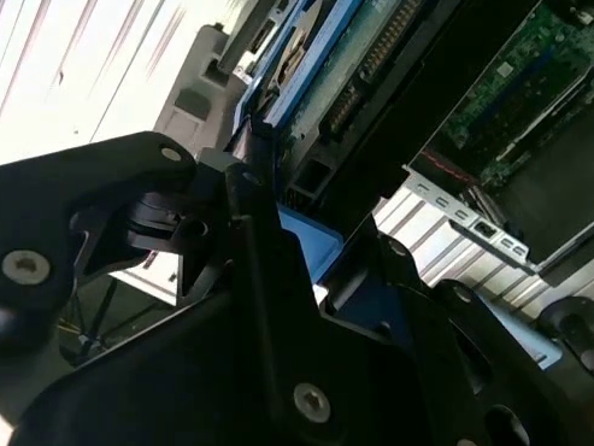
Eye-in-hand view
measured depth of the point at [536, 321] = 729mm
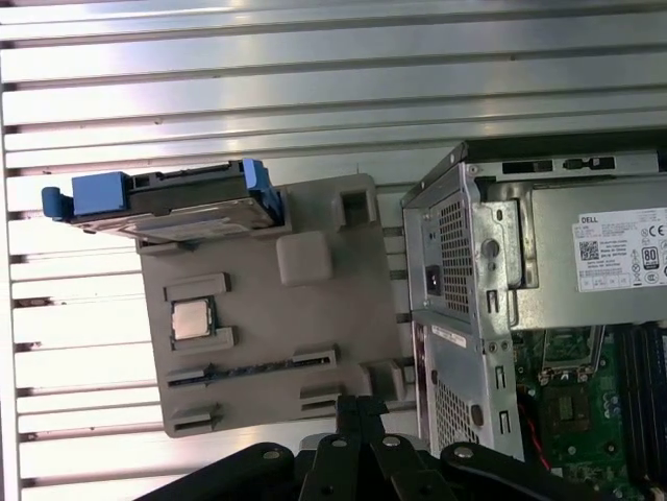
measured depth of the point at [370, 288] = 372mm
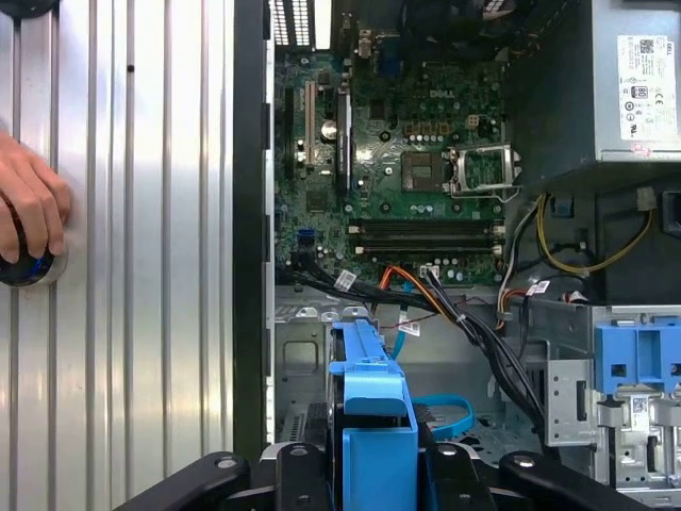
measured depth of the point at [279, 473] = 104mm
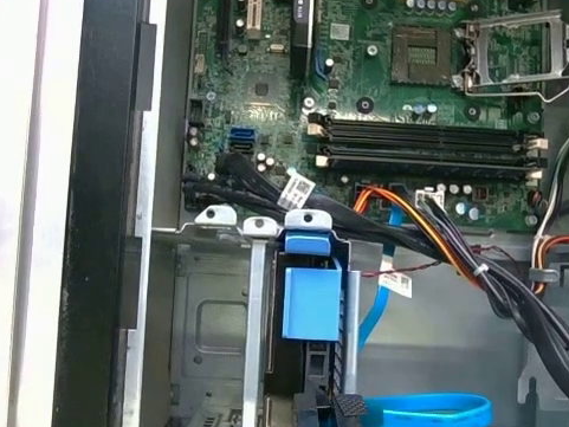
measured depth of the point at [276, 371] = 174mm
